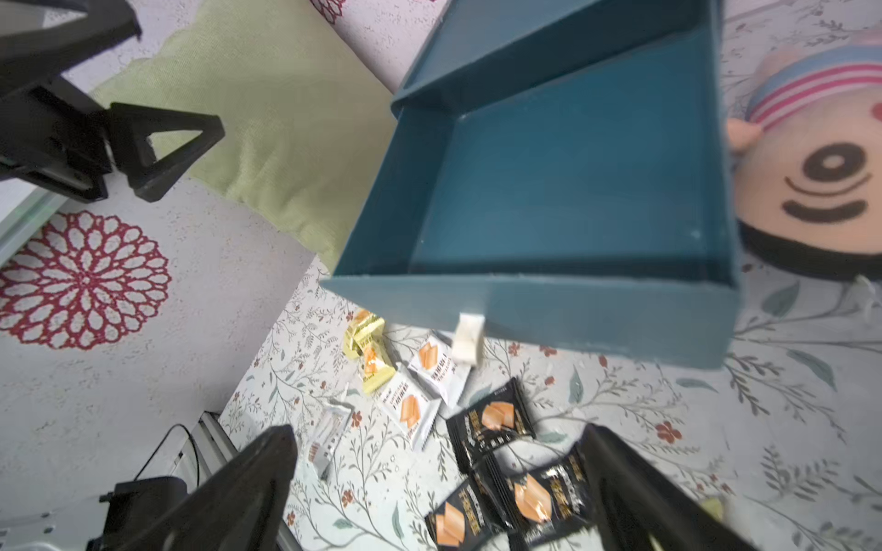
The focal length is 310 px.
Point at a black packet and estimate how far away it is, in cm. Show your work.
Location: (479, 433)
Edge pixels: (452, 445), (525, 406)
Size in pixels = sqrt((525 - 452)^2 + (445 - 406)^2) = 83 px
Physical size: about 8.1 cm
Distance = focal length * physical size / size in pixels = 310 * 8.1 / 83 = 30.3 cm
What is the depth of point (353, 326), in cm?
46.4
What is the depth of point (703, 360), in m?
0.111
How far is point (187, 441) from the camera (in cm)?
62.0
